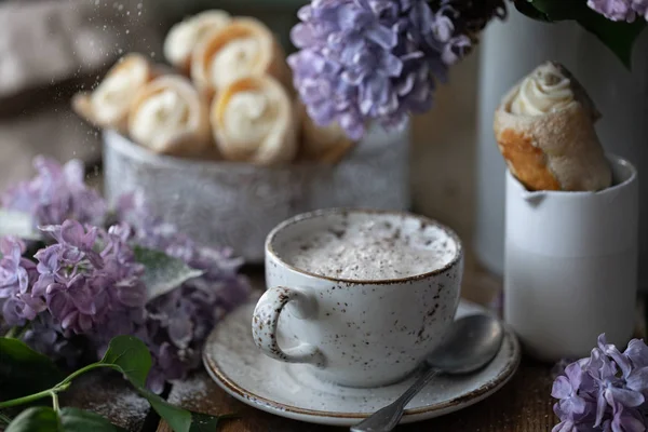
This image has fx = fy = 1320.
<question>Say the depth of the spoon bowl at (x=468, y=345). Answer in centimeters. Round it. Just the number.</question>
<answer>67</answer>
<question>Can you estimate how far the metal tin container at (x=257, y=189) is from the cream-filled pastry cone at (x=552, y=133)? Answer in centimeters. Round it. Just the number.</question>
<answer>23</answer>
<question>I'd like the distance from the camera to the metal tin container. Answer in centimeters. Round it. Just the number.</question>
<answer>81</answer>
<question>In this picture, how far from the camera is the speckled glaze cup at (x=355, y=307)? Answer in centimeters. Round it. Just the number.</question>
<answer>62</answer>
